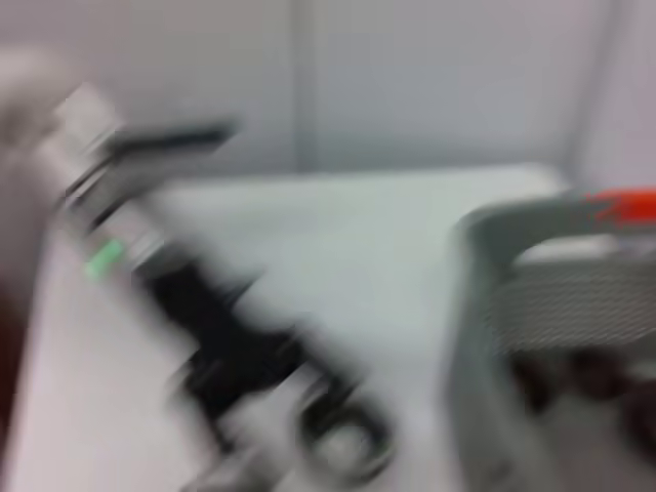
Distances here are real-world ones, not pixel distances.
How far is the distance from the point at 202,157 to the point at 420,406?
1.443ft

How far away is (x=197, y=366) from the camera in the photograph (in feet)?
1.346

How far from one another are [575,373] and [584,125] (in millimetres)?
353

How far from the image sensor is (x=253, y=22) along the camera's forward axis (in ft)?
2.239

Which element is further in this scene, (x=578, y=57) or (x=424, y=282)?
(x=578, y=57)

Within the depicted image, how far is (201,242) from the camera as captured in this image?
0.676 metres

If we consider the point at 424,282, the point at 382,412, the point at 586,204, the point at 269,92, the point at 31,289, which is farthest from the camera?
the point at 31,289

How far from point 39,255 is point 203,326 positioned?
534mm

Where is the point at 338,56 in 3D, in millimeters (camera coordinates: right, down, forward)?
(5, -222, 725)

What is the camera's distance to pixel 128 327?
58.3cm

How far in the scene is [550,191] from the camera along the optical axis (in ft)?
2.549

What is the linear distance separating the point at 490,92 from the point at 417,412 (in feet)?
1.433

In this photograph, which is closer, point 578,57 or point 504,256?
point 504,256

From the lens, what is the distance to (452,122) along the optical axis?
80.6cm

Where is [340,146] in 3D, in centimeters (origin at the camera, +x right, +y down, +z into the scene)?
(0.8, -13.3, 81.5)

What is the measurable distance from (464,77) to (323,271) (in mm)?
309

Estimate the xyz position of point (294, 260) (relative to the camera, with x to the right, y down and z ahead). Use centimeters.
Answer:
(-4.2, 1.4, 66.1)

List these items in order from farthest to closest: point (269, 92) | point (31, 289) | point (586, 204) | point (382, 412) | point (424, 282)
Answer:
point (31, 289)
point (269, 92)
point (424, 282)
point (382, 412)
point (586, 204)

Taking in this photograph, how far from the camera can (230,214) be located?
0.713 meters

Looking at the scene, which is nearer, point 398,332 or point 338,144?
point 398,332

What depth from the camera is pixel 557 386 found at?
542mm

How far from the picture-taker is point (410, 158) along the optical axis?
839 millimetres

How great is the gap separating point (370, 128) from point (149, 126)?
0.274 m
